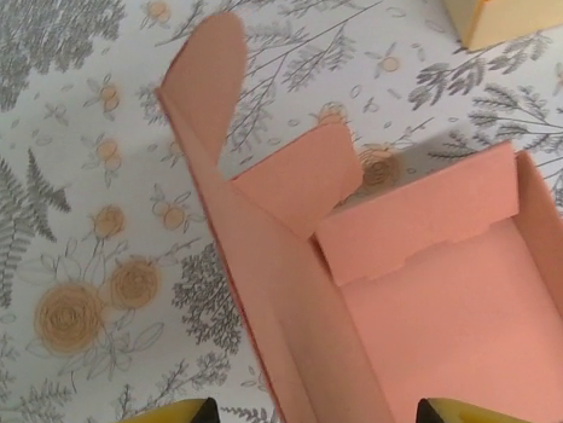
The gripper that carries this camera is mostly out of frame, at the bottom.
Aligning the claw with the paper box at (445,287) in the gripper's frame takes 68 millimetres to the right and 52 millimetres down.
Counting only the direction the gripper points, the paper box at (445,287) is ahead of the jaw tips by 141 millimetres.
